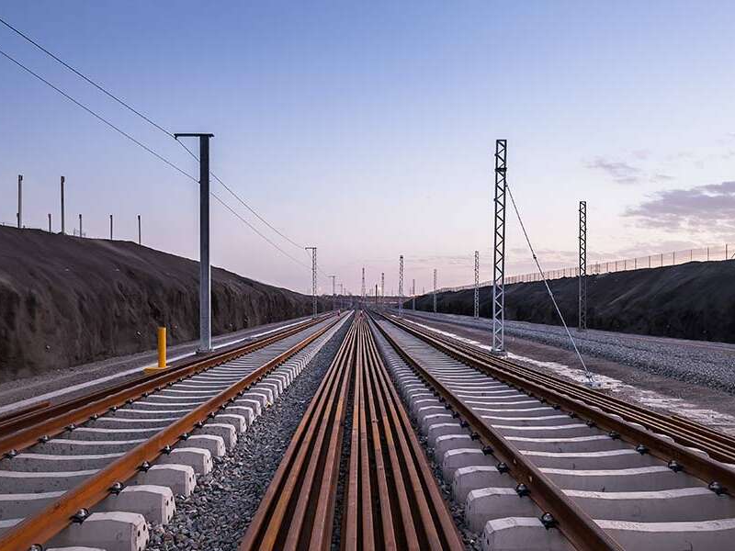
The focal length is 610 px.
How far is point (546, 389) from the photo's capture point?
10529 mm

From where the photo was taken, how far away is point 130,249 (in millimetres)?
47864

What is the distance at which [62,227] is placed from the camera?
47424 mm

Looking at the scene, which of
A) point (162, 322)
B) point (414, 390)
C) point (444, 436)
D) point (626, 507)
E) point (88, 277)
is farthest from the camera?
point (162, 322)

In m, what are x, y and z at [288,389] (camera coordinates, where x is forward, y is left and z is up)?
(13.91, 1.78, -2.61)

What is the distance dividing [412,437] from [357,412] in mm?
1945

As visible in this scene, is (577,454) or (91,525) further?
(577,454)

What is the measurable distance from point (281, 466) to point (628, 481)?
343cm

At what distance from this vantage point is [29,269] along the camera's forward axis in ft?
79.1

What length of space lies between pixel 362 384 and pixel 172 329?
25375mm

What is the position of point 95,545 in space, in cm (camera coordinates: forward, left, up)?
(450, 196, -195)

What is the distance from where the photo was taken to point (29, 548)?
408 cm

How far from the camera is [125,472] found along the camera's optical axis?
5.69 metres

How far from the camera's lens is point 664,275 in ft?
225

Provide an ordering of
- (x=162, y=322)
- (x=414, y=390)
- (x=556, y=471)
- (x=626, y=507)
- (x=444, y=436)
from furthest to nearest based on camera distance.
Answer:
(x=162, y=322) → (x=414, y=390) → (x=444, y=436) → (x=556, y=471) → (x=626, y=507)

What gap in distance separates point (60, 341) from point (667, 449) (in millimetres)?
22066

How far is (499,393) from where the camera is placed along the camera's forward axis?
11.7m

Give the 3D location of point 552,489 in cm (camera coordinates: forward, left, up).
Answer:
(458, -142, -165)

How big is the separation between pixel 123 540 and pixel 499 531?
8.95ft

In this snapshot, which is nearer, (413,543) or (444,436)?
(413,543)

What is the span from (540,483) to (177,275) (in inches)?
1645

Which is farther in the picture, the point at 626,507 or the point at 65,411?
the point at 65,411

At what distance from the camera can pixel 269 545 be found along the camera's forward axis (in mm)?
4241
